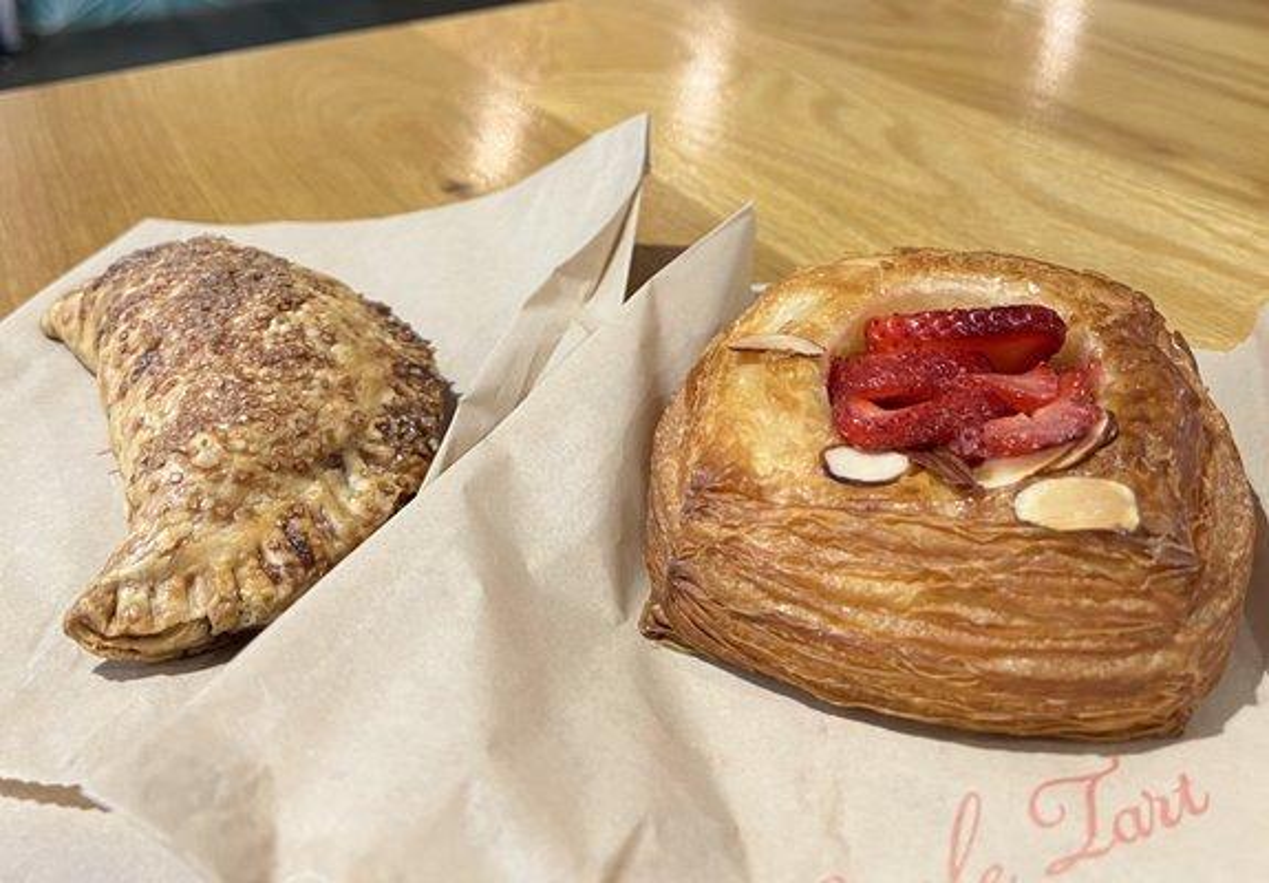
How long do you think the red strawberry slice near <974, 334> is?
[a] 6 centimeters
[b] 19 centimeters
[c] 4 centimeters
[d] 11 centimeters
[c] 4 centimeters
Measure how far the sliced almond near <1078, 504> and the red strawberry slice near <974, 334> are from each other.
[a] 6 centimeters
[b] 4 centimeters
[b] 4 centimeters
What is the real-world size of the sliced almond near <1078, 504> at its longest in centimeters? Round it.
2 centimeters
